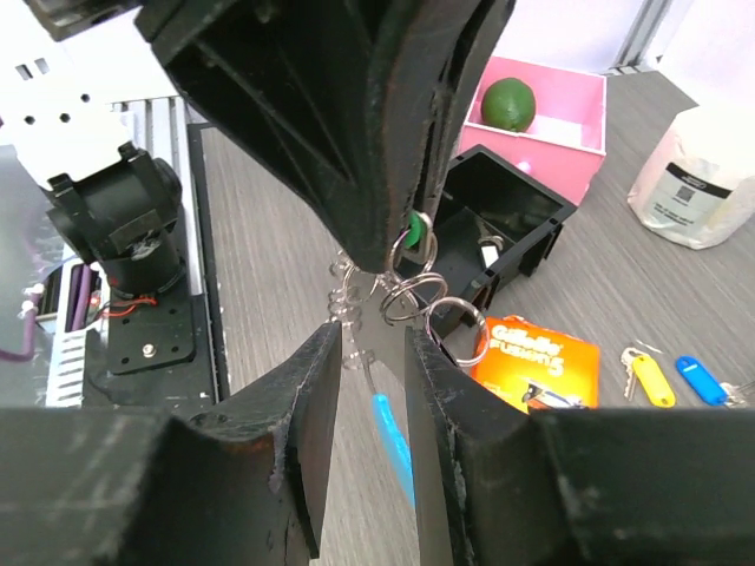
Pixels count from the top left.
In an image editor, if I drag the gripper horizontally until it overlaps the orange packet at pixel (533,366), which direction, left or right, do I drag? right
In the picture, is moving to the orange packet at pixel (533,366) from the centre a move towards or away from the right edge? towards
